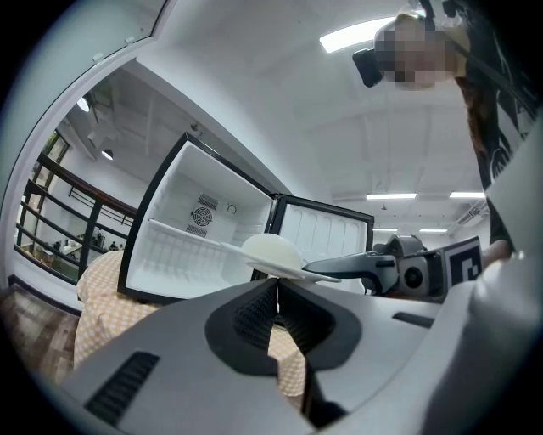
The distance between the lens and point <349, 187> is 356 cm.
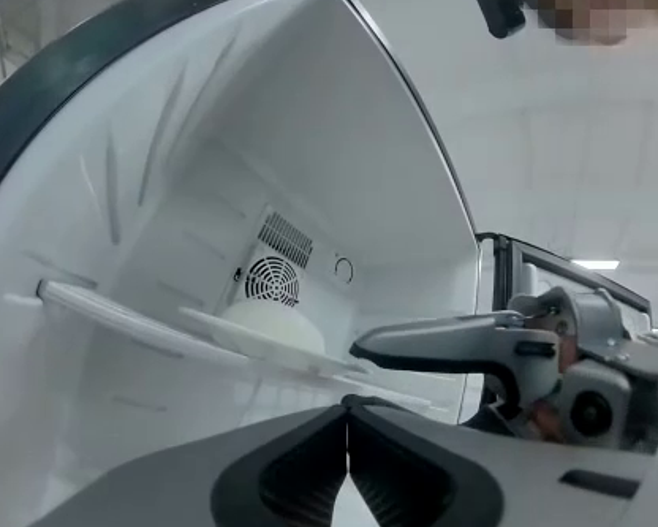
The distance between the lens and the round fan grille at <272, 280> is 30 cm.
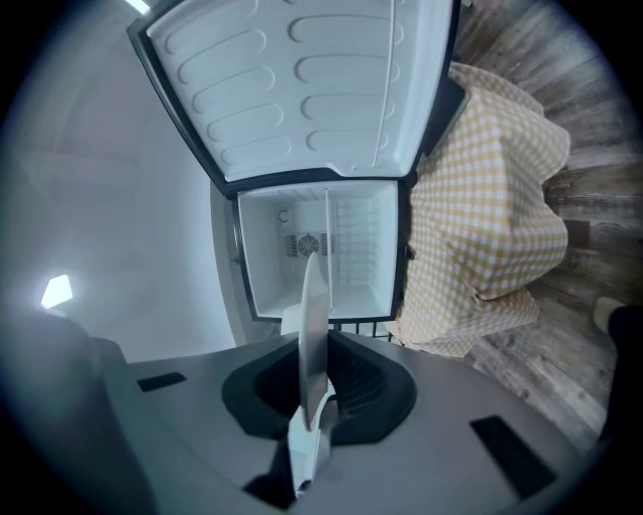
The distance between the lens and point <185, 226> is 135 cm.
